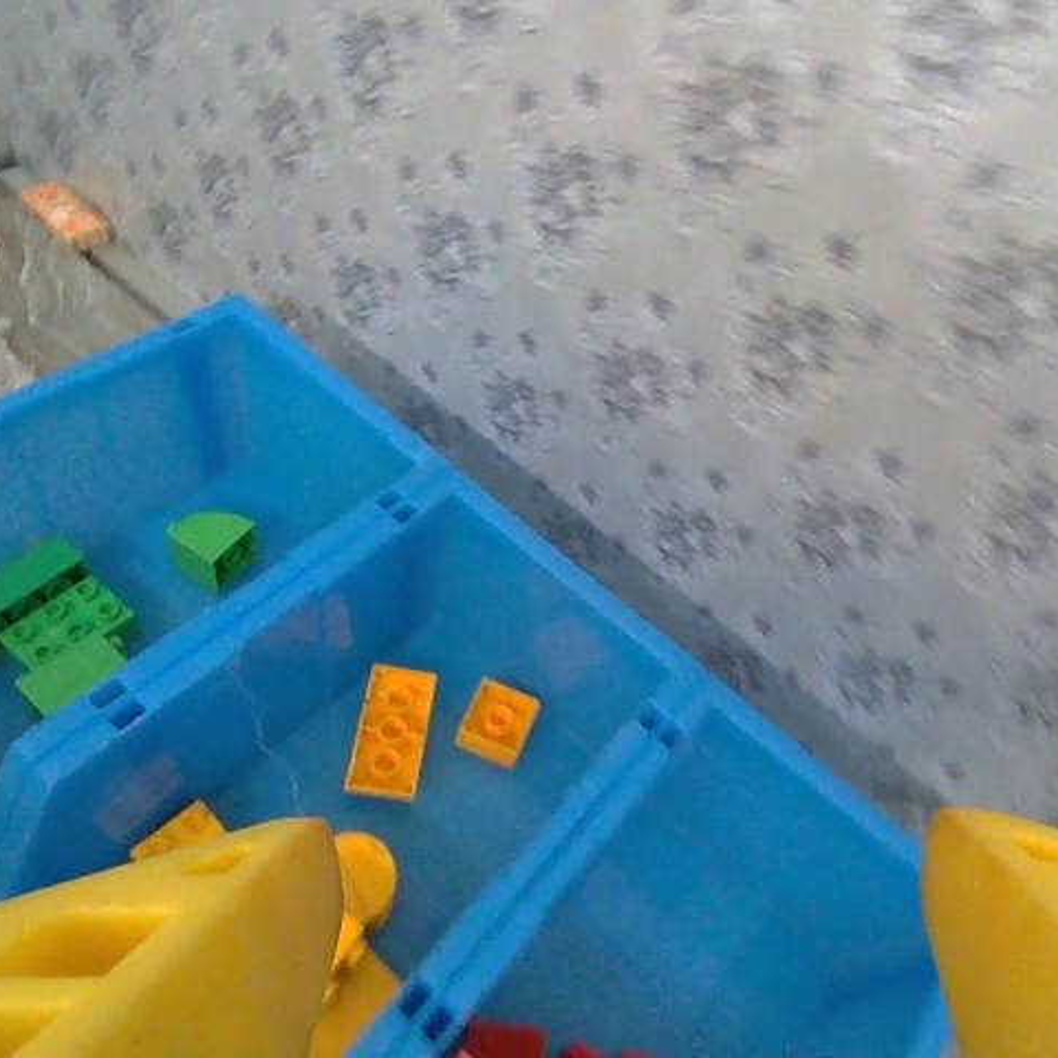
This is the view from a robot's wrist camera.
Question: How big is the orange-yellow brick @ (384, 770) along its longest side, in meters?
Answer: 0.063 m

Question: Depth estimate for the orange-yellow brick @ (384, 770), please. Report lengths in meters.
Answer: 0.408 m

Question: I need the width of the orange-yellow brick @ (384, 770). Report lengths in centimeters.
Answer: 3.4 cm

